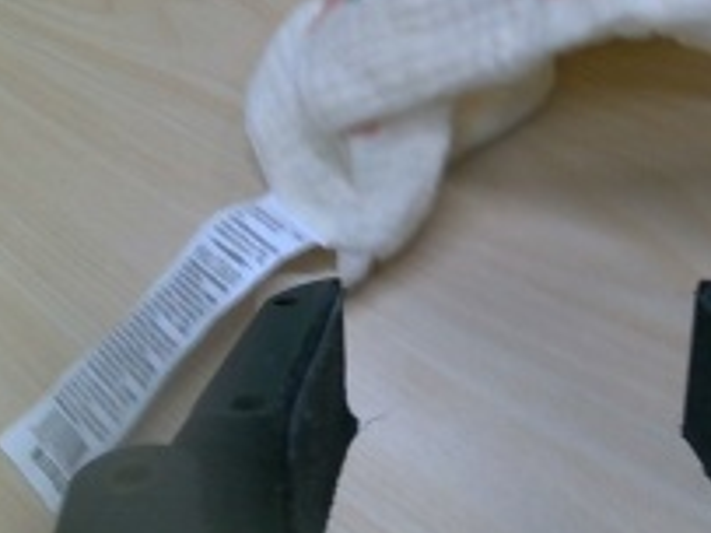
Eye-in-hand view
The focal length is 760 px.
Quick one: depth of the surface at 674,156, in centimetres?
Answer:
19.6
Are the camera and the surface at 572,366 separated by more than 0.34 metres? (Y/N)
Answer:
N
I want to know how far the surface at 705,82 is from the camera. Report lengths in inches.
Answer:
8.2
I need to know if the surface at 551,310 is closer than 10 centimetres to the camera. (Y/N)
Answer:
N
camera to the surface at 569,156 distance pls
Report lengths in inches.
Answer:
8.1
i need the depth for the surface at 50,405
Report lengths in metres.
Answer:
0.196
